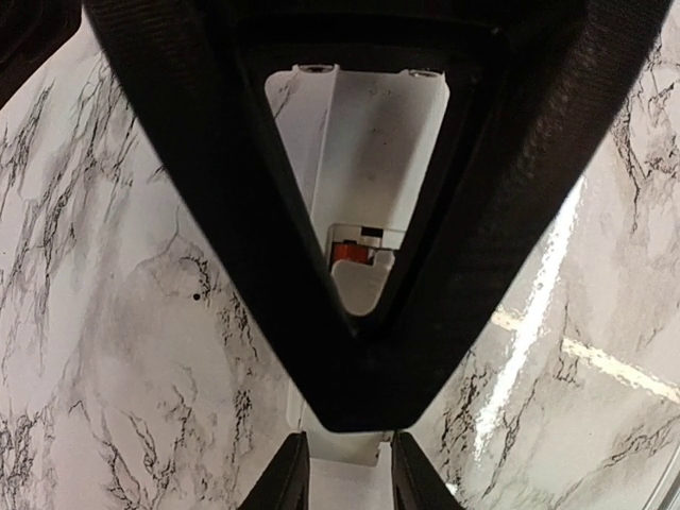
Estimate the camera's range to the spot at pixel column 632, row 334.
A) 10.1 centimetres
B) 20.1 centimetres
A)
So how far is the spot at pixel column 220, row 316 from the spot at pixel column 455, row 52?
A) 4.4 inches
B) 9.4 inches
A)
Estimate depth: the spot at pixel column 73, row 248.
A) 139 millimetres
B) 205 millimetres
A)
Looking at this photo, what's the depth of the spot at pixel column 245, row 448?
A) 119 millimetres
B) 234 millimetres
A)
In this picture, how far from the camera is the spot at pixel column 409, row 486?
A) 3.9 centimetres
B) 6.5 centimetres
B)
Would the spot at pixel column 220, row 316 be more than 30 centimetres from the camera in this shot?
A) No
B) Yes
A)
